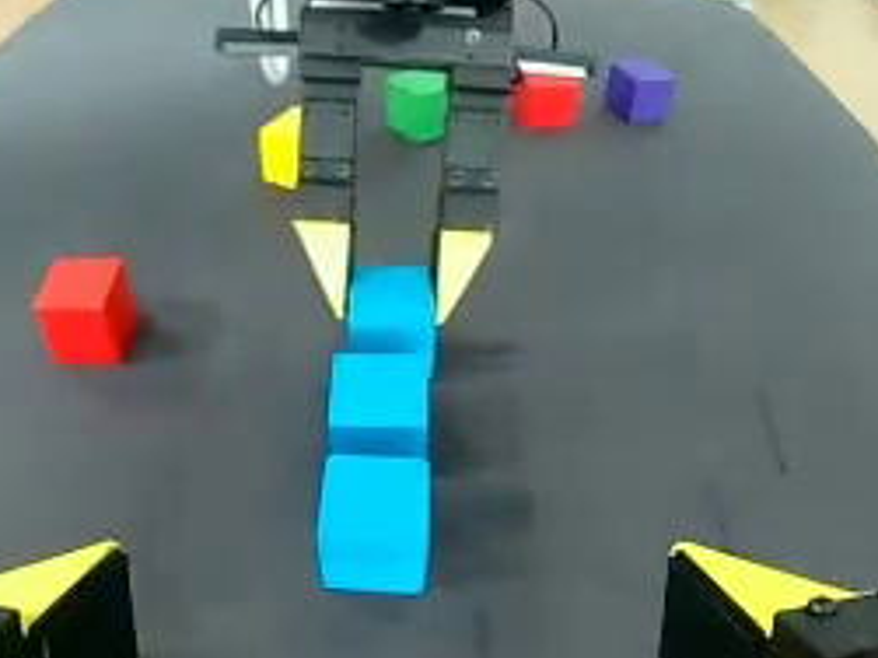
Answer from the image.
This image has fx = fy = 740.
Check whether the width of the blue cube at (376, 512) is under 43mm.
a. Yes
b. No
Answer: a
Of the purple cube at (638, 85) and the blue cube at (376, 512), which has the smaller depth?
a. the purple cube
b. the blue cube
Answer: b
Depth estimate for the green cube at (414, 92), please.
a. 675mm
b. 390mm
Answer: b
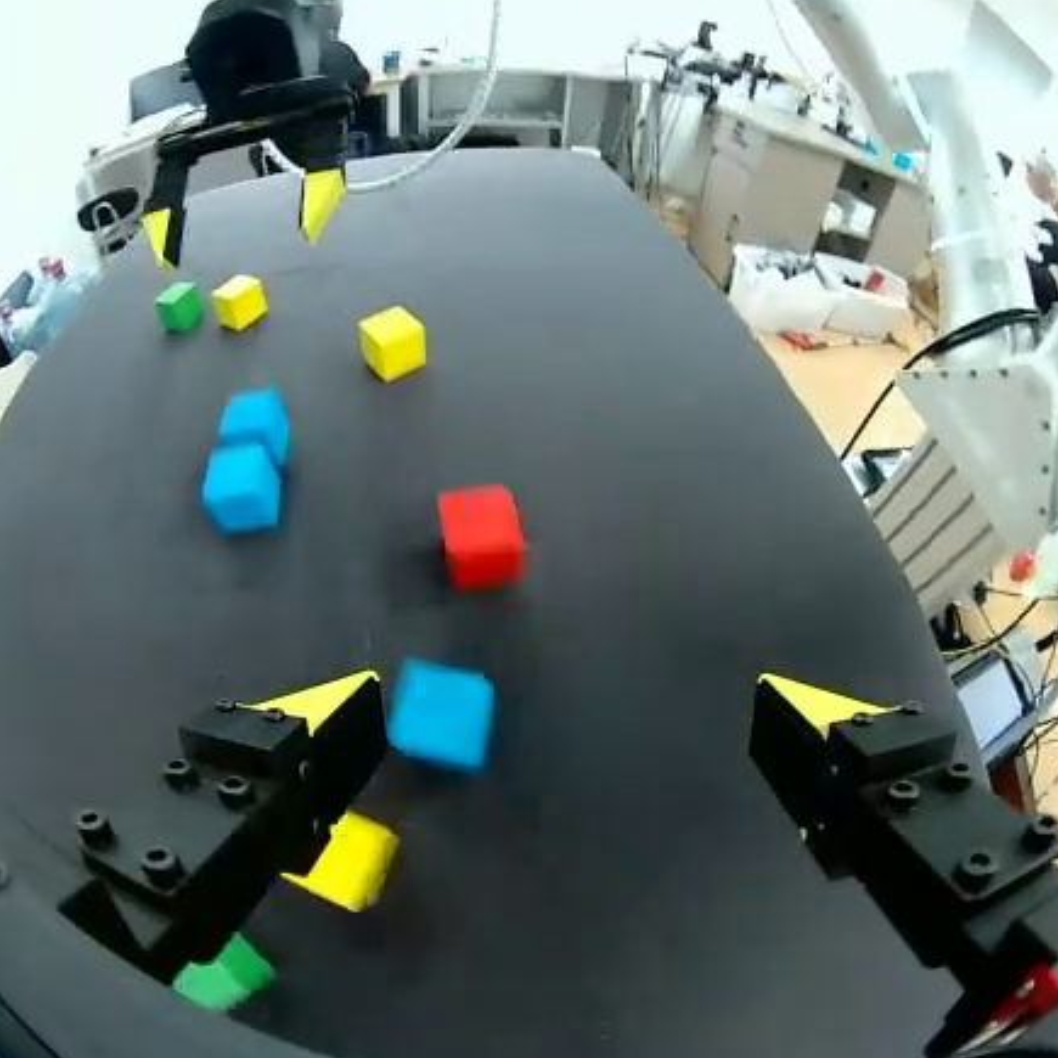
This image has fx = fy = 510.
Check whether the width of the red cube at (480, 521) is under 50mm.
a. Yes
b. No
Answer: a
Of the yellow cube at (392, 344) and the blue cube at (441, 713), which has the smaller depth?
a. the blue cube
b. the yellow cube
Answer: a
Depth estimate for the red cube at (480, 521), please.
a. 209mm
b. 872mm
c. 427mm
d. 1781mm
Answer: a
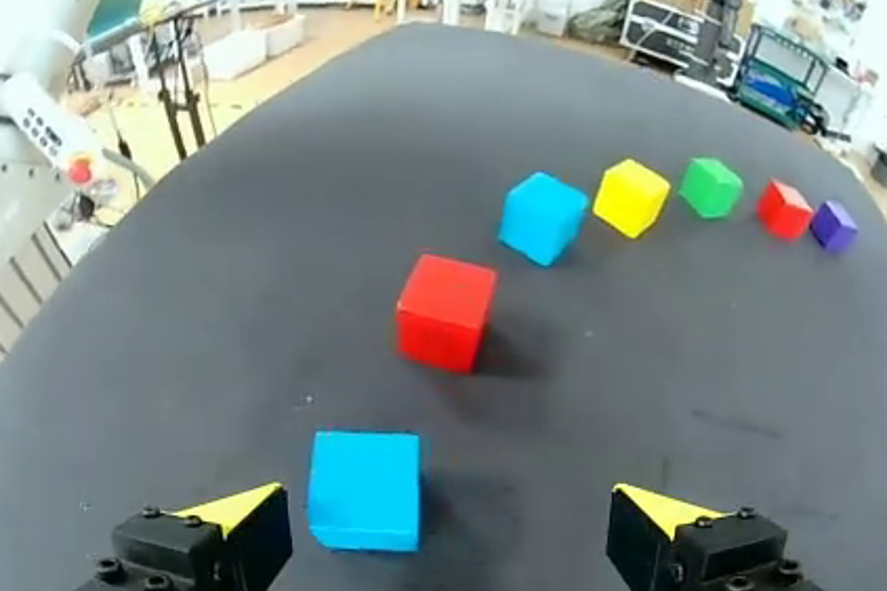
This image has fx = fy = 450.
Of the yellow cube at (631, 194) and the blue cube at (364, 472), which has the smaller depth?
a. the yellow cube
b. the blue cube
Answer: b
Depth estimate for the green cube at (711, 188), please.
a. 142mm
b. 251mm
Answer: b
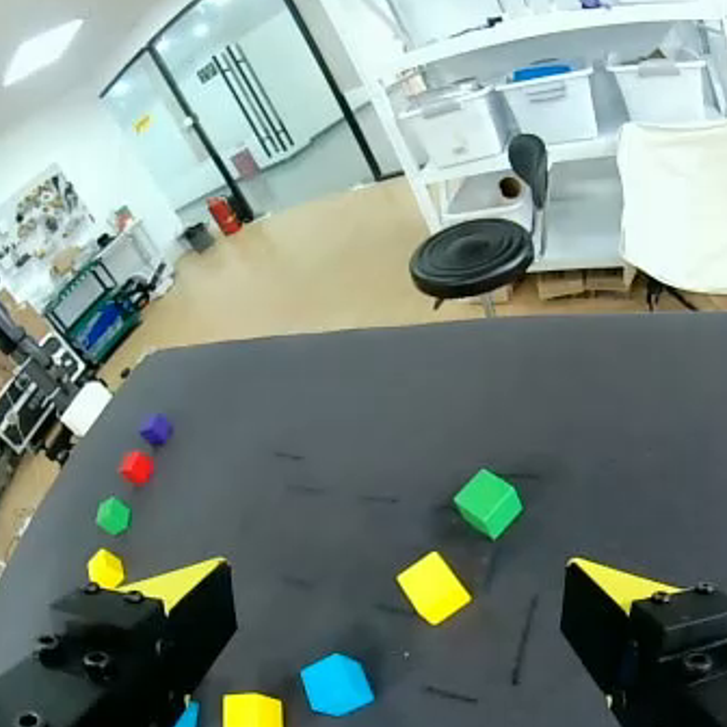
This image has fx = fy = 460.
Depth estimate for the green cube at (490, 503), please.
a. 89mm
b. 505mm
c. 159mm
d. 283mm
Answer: d
